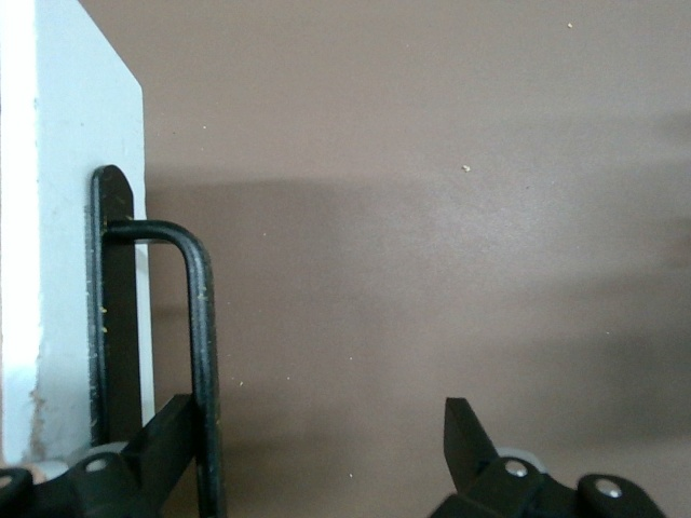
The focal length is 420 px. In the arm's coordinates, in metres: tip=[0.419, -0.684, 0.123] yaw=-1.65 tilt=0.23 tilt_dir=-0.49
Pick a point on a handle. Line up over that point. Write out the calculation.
Handle: pixel (202, 324)
Where the gripper would land: (317, 375)
Error right in the picture ≈ -0.040 m
Error up in the picture ≈ 0.039 m
Picture right, in the arm's axes = (cos(yaw), sin(yaw)) = (cos(-1.65), sin(-1.65)) = (-0.079, -0.997)
Picture up, in the arm's axes = (-sin(yaw), cos(yaw)) = (0.997, -0.079)
Move = error right × picture right + error up × picture up = -0.040 × (-0.079, -0.997) + 0.039 × (0.997, -0.079) = (0.042, 0.037) m
Goal = tip + move = (0.419, -0.684) + (0.042, 0.037) = (0.461, -0.647) m
Distance to move = √(0.042² + 0.037²) = 0.056 m
Lined up to begin with (within 0.02 m)? 0.056 ≥ 0.02, so no
